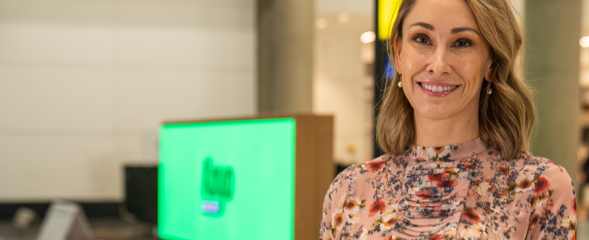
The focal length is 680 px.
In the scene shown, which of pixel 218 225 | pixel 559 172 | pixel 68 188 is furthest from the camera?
pixel 68 188

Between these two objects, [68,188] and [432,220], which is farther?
[68,188]

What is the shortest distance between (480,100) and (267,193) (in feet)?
4.27

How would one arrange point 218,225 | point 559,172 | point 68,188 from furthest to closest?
point 68,188
point 218,225
point 559,172

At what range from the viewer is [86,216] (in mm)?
7906

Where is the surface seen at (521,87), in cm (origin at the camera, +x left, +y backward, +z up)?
(-38, -112, 5)

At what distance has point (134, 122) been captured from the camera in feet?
26.8

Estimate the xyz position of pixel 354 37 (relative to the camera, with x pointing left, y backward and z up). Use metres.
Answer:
(-0.88, -9.93, 1.20)

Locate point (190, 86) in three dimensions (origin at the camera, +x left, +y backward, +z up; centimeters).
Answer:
(128, -833, 40)

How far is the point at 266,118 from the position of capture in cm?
237

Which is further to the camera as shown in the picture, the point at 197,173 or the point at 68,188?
the point at 68,188

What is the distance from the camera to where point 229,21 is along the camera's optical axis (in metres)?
8.50

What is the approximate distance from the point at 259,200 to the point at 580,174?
1135cm

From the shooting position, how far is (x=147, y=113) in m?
8.23

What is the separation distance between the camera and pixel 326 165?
2210mm

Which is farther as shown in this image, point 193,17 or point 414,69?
point 193,17

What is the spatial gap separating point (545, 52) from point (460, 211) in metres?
2.28

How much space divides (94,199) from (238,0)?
9.82 feet

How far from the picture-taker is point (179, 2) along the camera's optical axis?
8.35 m

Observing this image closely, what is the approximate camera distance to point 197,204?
9.15ft

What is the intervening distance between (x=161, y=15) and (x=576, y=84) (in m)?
6.01

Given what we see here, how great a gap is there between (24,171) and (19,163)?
106mm

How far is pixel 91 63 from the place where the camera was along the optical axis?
804cm
